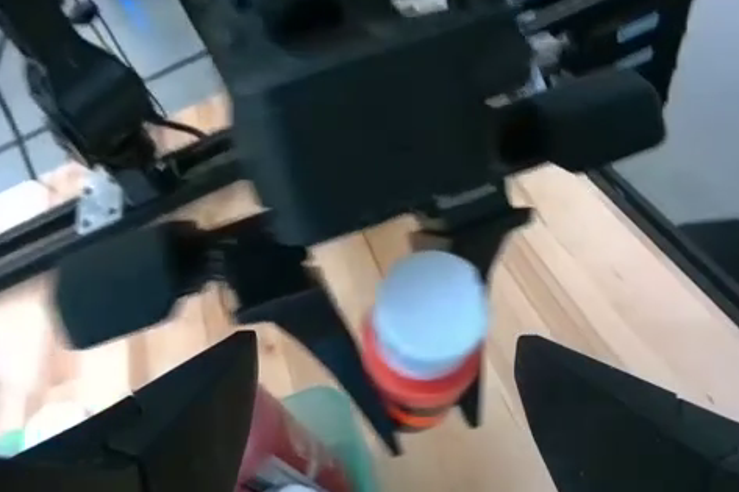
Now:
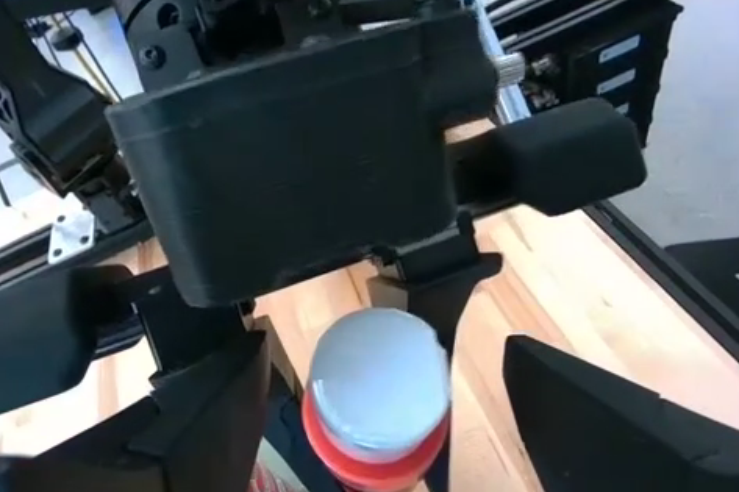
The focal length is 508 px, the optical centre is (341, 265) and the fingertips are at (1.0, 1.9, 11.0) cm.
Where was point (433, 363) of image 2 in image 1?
[473, 295]
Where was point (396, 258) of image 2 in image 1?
[439, 212]
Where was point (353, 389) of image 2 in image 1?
[407, 315]
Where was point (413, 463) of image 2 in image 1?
[451, 384]
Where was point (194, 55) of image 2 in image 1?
[267, 37]
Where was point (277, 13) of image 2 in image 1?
out of view
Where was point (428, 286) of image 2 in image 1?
[467, 235]
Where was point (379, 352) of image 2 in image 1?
[428, 285]
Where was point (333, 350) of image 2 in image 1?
[392, 283]
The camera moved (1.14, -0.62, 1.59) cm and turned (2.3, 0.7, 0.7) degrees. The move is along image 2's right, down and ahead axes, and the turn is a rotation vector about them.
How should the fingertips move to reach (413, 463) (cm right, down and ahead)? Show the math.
Match in image 1: (451, 384)
Lens distortion: small
Without the rotation = (451, 384) rotated by (-2.3, -0.7, -0.7) degrees = (447, 404)
Disparity in y = 404 − 463 = -59 px
Pixels from centre = 404 − 265 = 139 px
Depth = (focal length × move down − pixels from centre × move ahead) / disparity = (508 × (-0.62) − 139 × 1.59) / (-59) = (-314.96 − 221.01) / (-59) = -535.97 / (-59) = 9.1 cm
Right of the camera = (x − centre x) × depth / focal length = (413 − 341) × 9.1 / 508 = 1.3 cm
Down from the camera = (y − centre y) × depth / focal length = (463 − 265) × 9.1 / 508 = 3.5 cm
Offset = (right, down, depth) − fingertips = (1.3, 3.5, 9.1) − (1.0, 1.9, 11.0) = (0.3, 1.6, -1.9) cm
If I closed now, would that point be between the fingertips? yes
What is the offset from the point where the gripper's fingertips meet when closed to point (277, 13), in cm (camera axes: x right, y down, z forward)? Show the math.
Match in image 1: out of view, so can't triangulate
Depth ≈ 12.7 cm
Right of the camera = (x − centre x) × depth / focal length = (277 − 341) × 12.7 / 508 = -1.6 cm
Down from the camera = (y − centre y) × depth / focal length = (13 − 265) × 12.7 / 508 = -6.3 cm
Offset = (right, down, depth) − fingertips = (-1.6, -6.3, 12.7) − (1.0, 1.9, 11.0) = (-2.6, -8.2, 1.7) cm
If I closed now, would that point be between the fingertips? no
